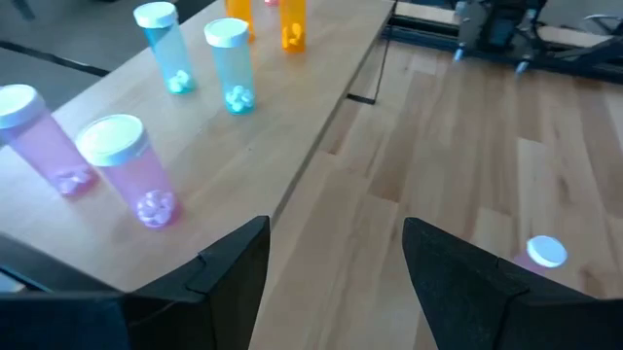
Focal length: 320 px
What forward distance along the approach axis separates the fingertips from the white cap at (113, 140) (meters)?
0.032
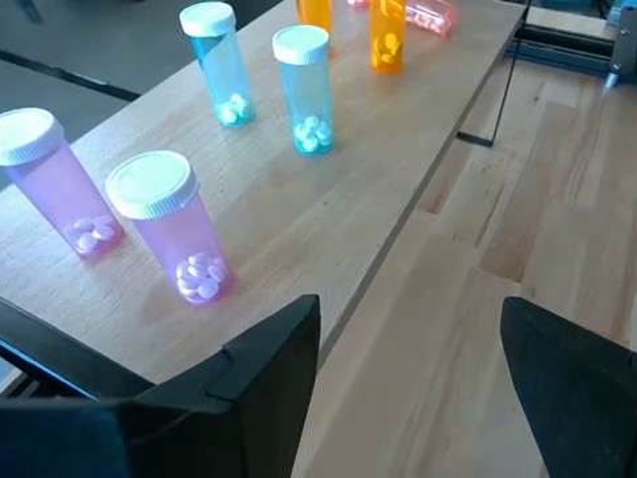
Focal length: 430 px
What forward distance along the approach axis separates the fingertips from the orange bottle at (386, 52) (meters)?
0.218
